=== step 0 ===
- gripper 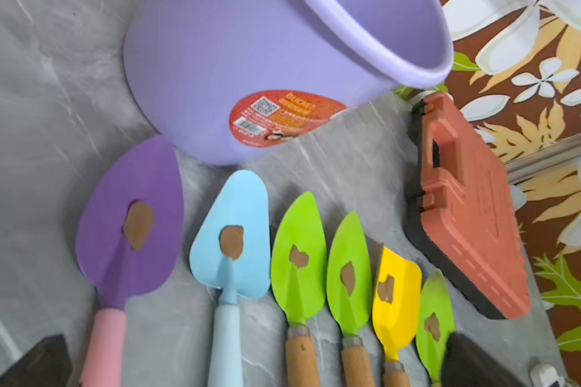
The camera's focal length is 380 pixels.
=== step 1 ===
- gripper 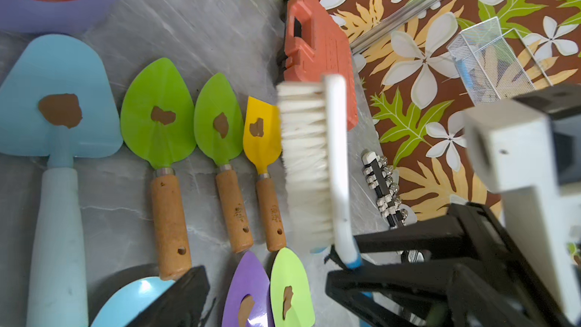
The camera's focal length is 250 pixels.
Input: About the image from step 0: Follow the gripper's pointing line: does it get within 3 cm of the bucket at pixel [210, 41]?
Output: no
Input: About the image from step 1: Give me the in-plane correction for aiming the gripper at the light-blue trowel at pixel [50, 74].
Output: Shift it 21 cm to the left and 4 cm up.
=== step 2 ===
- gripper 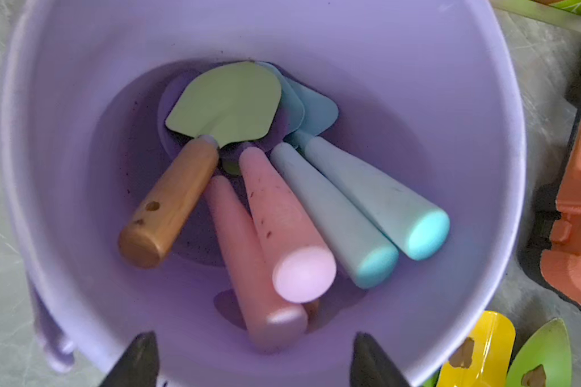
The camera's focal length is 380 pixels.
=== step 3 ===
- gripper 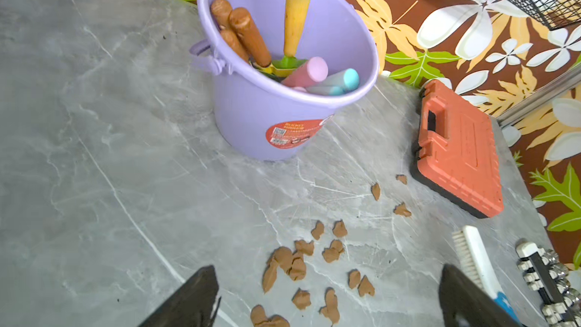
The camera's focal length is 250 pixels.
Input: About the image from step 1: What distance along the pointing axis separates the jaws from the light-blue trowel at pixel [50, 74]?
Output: Approximately 13 cm.
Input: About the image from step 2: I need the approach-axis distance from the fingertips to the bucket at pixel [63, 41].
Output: I'd say 8 cm.
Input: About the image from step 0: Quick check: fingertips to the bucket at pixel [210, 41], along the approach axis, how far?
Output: 16 cm from the fingertips.
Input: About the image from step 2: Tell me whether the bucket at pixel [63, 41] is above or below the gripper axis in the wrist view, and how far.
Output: Estimate: 6 cm up.
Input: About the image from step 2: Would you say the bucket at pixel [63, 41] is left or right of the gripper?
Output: Left, I think.
